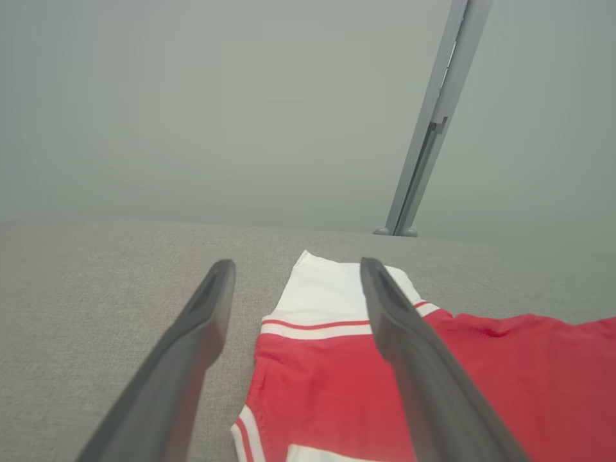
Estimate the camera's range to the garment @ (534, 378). 9.0 in
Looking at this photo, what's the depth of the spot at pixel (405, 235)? 30.2 in
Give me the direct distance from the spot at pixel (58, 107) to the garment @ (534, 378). 29.2 in
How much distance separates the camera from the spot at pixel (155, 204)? 25.0 in
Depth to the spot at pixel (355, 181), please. 26.8 in
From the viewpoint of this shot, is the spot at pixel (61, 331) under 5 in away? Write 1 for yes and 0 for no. 0
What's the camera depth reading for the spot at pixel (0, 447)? 5.9 in
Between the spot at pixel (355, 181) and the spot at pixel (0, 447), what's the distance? 25.0 in
